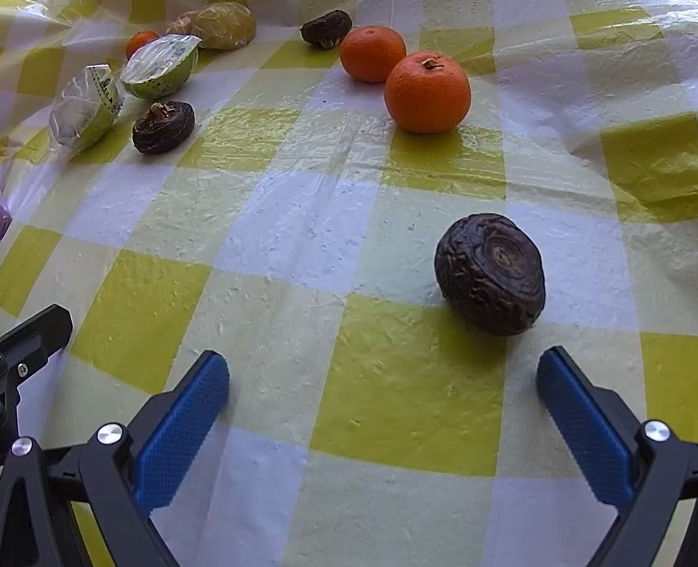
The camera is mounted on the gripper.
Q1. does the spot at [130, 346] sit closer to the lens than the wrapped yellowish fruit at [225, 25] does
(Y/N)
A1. Y

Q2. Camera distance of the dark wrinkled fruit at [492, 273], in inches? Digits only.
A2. 4.0

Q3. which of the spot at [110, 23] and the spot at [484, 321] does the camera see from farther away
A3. spot at [110, 23]

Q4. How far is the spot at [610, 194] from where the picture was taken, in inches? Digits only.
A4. 5.7

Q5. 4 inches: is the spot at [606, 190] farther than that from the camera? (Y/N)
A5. Y

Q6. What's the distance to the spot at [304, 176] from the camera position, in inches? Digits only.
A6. 6.6

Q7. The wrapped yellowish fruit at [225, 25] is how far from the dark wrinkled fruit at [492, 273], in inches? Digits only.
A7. 11.7

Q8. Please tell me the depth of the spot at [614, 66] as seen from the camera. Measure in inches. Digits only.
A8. 5.6

